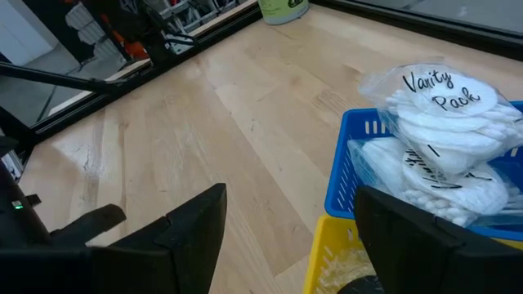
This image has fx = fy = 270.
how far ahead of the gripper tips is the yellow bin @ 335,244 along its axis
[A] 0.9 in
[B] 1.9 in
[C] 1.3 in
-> [B] 1.9 in
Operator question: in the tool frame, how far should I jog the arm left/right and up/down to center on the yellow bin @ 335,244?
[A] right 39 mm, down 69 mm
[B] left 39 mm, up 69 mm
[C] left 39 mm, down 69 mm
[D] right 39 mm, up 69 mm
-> [A] right 39 mm, down 69 mm
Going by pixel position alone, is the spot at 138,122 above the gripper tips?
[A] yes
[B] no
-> [A] yes
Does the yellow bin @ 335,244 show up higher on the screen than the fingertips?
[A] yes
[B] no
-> [B] no
